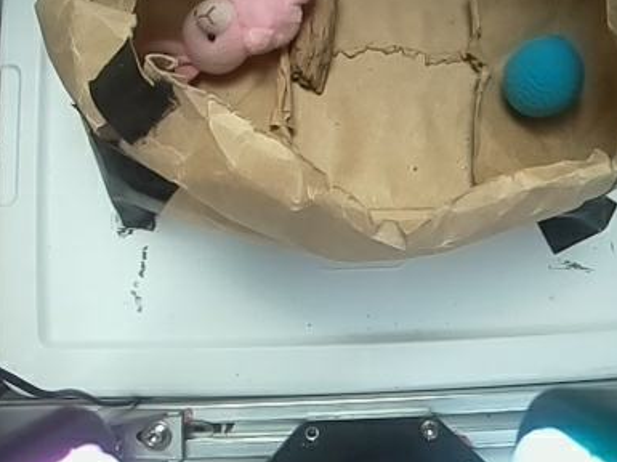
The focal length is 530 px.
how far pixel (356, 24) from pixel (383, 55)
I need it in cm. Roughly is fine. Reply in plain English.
The distance is about 2 cm.

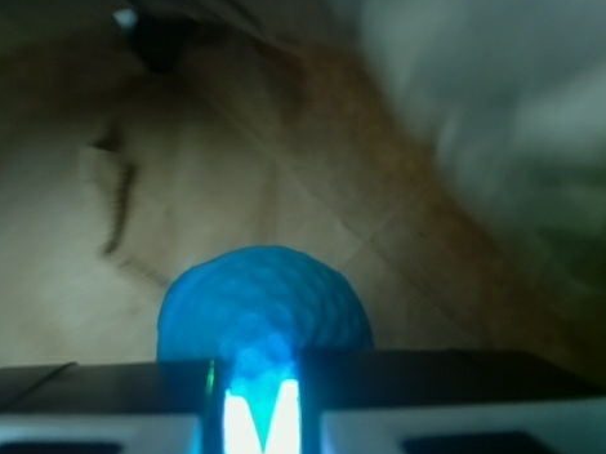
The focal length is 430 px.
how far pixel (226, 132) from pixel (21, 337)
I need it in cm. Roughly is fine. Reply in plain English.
The distance is about 9 cm.

